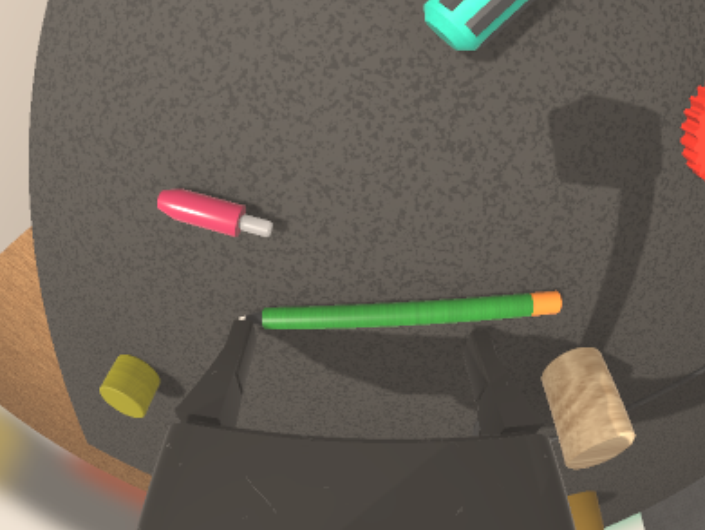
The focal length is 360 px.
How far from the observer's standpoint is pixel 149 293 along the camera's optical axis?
14.8cm

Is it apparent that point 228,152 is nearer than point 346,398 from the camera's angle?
Yes

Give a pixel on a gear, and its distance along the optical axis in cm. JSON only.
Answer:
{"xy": [704, 123], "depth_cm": 7.3}

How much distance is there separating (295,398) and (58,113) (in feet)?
0.592

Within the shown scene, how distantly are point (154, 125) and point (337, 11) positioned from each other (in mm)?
69

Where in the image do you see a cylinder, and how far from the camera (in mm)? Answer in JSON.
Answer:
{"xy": [586, 407], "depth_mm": 125}

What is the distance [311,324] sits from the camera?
136mm

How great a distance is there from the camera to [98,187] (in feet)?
0.380

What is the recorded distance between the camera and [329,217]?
0.118 m

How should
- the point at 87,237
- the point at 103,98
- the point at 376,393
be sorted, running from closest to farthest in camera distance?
the point at 103,98, the point at 87,237, the point at 376,393

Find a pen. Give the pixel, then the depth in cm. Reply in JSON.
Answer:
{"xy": [407, 312], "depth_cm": 13.1}

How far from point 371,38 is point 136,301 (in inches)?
6.01

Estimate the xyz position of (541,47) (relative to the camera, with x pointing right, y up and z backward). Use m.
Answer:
(0.054, 0.062, -0.079)

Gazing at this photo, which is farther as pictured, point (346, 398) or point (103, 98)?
point (346, 398)

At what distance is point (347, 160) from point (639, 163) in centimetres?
10.3

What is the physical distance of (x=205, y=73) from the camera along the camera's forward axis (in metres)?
0.091

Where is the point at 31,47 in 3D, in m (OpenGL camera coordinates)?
(-0.452, 0.301, -0.288)

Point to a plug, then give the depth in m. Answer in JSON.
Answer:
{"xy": [210, 214], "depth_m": 0.109}

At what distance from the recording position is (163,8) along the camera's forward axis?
0.254 ft

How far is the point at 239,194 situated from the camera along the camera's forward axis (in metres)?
0.115

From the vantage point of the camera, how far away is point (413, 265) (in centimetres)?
12.7
